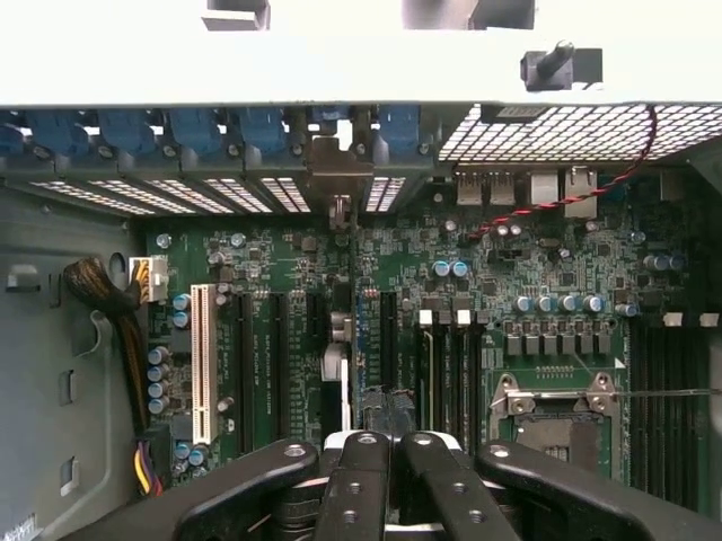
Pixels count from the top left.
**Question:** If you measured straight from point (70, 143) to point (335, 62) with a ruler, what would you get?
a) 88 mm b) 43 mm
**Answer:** a

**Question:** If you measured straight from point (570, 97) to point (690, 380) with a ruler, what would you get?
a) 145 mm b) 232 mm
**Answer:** b

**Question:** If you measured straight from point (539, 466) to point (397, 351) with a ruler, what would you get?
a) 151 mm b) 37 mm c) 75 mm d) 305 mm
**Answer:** a

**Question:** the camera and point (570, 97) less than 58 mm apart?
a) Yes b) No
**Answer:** b

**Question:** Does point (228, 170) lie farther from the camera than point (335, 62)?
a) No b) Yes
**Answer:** b

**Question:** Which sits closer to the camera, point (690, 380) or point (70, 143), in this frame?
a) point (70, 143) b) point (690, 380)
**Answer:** a

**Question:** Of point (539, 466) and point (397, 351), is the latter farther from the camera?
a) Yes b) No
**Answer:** a

